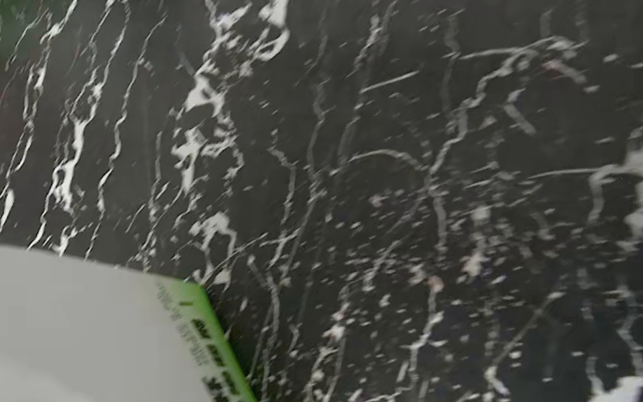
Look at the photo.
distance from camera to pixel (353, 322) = 8.6 inches
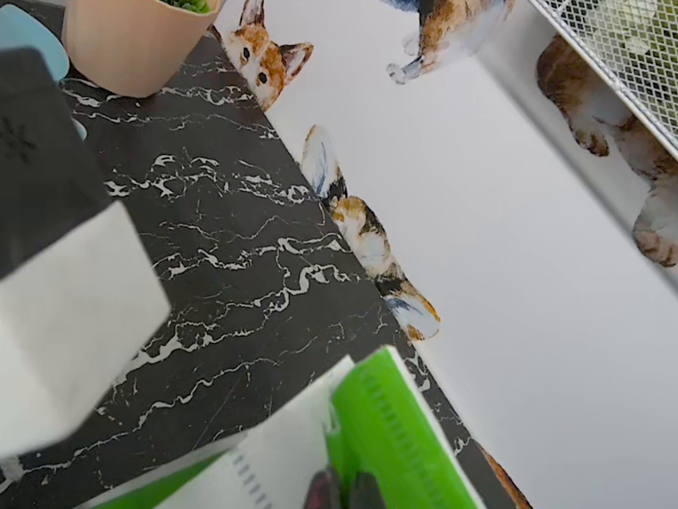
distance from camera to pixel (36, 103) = 2.9 inches
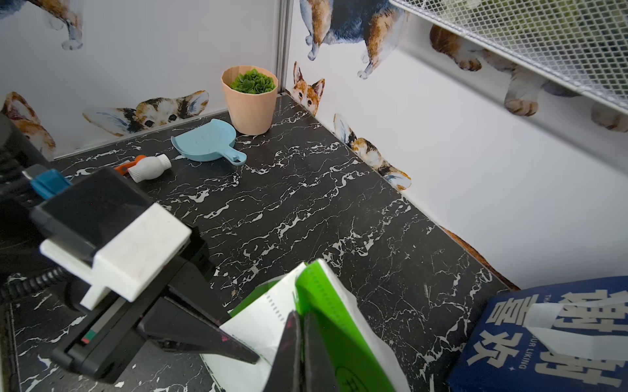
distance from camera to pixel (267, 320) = 4.7 inches
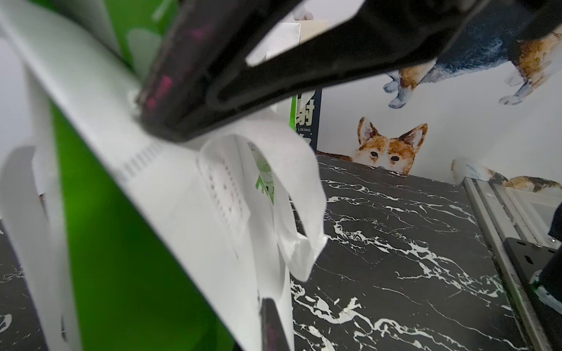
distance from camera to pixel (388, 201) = 19.4 inches
